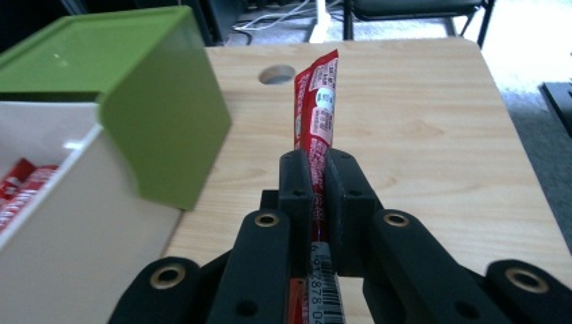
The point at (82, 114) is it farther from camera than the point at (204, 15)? no
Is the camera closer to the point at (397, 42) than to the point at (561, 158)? yes
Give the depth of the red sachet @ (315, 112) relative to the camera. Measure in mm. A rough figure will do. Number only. 132
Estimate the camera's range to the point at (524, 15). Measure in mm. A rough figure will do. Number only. 1548
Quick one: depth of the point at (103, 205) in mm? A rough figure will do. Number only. 176
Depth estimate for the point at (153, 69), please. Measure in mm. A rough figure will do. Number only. 202
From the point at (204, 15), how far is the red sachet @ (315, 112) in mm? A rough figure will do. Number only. 1612
